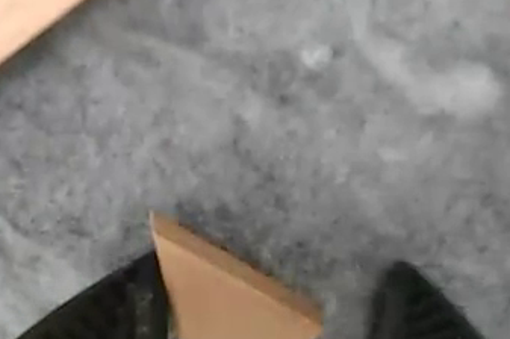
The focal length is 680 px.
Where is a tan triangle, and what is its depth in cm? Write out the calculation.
Location: (233, 329)
Opposite edges: (175, 333), (315, 302)
Size in the image = sqrt((315 - 175)^2 + (333 - 302)^2) = 143 px
Physical size: about 2.5 cm
Depth = focal length * physical size / size in the image = 680 * 2.5 / 143 = 11.9 cm
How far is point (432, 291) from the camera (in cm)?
11.1
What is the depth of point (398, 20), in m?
0.100
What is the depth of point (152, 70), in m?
0.104
